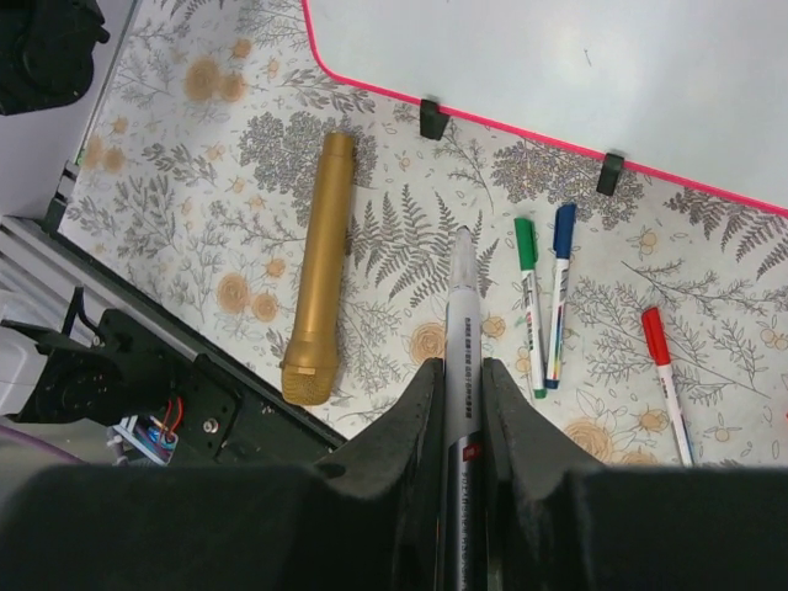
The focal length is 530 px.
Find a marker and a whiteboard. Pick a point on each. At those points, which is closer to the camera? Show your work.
Marker: at (525, 228), depth ~ 41.6 cm
Whiteboard: at (756, 99), depth ~ 30.7 cm
Comparison: 30.7 < 41.6
Answer: whiteboard
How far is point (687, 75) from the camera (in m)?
0.316
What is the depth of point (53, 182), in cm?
63.8
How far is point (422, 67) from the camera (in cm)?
40.3
